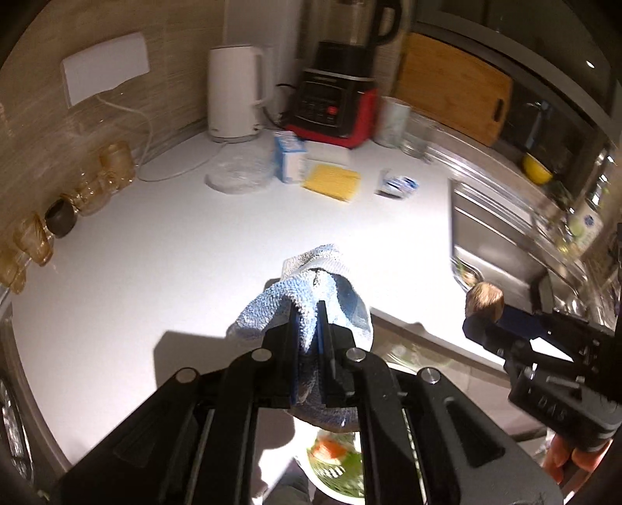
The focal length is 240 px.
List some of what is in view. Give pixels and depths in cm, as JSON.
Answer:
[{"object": "blue-and-white cloth", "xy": [311, 287], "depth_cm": 11.9}, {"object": "white counter", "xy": [155, 241], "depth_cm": 29.8}]

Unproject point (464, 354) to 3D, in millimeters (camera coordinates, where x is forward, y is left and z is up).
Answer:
(246, -211, -136)

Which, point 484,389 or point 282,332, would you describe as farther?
point 484,389

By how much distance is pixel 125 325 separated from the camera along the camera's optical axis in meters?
0.212

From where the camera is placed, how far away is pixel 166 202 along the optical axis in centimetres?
35.5

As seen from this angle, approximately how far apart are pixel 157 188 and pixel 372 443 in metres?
0.485

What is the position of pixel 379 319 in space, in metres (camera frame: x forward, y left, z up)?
(0.278, -0.089, -0.081)

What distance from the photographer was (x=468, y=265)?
0.600 m

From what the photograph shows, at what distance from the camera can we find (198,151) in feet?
1.578

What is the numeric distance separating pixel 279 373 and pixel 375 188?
0.422m

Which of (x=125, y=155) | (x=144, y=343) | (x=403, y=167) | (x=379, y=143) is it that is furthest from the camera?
(x=379, y=143)

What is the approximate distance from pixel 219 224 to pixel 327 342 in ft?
0.960

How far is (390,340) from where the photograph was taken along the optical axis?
294mm

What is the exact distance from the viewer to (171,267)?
274 mm

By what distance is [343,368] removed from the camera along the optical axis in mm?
74

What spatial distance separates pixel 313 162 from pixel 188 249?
315 millimetres

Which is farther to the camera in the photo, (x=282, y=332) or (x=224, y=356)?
(x=224, y=356)

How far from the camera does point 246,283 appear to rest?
0.274 meters
